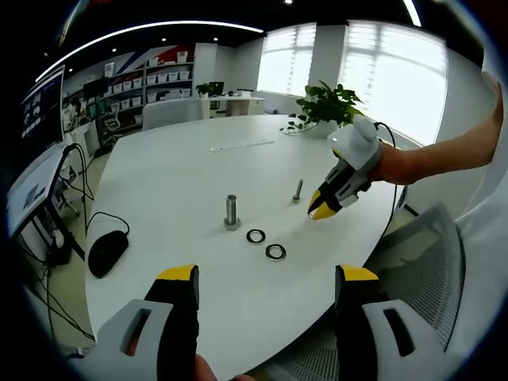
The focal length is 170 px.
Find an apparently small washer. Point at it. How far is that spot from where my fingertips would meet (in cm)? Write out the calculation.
Where the fingertips would meet: at (268, 272), depth ≈ 11.6 cm
Apparently small washer: at (274, 245), depth ≈ 29.3 cm
Ahead = object depth - fingertip depth = 29.3 - 11.6 = 17.7 cm
Right of the fingertips ≈ 1.5 cm
Down from the fingertips ≈ 3.5 cm
Straight-line distance = √(ahead² + right² + down²) = √(17.7² + 1.5² + 3.5²) = 18.1 cm
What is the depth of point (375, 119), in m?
2.040
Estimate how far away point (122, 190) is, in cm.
35.8
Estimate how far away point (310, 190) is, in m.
0.456
